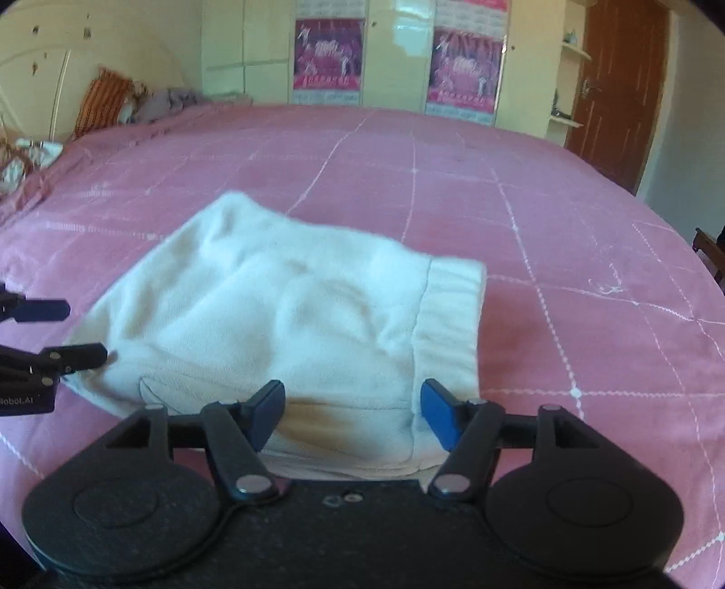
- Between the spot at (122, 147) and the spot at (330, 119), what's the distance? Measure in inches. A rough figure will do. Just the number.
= 24
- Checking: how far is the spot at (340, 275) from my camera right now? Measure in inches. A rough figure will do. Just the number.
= 9
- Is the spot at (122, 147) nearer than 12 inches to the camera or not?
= No
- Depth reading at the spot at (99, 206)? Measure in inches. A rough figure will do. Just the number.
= 18
